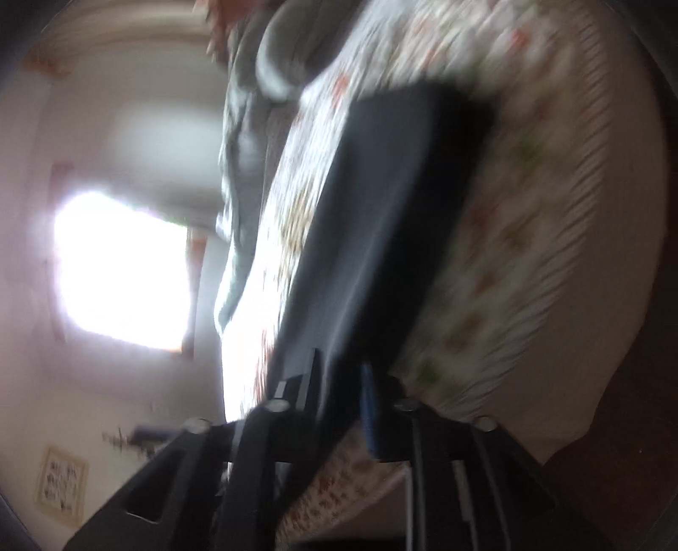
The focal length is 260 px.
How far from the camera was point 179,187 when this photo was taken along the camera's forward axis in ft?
5.689

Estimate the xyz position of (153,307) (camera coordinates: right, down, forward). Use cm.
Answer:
(-190.9, 19.7, 216.5)

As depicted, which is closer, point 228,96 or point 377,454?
point 377,454

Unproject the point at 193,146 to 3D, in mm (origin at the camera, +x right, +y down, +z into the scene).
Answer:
(-1222, -1190, 1684)

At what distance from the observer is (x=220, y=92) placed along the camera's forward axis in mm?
1598

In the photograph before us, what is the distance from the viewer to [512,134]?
74 mm

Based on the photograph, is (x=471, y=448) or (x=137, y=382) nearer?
(x=471, y=448)

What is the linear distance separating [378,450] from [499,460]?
39mm

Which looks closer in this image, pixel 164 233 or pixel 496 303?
pixel 496 303

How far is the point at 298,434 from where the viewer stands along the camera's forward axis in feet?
0.245

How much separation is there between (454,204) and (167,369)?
123.55 inches

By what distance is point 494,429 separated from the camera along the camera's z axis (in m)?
0.063

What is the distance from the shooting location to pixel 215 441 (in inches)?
2.66

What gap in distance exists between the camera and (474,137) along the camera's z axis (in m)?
0.091

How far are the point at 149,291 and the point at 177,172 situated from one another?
1.218m

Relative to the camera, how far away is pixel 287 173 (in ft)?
1.582

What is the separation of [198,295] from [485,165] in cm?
254.8

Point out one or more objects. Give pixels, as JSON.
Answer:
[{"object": "bright window", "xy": [123, 263]}, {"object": "pants", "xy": [382, 221]}]
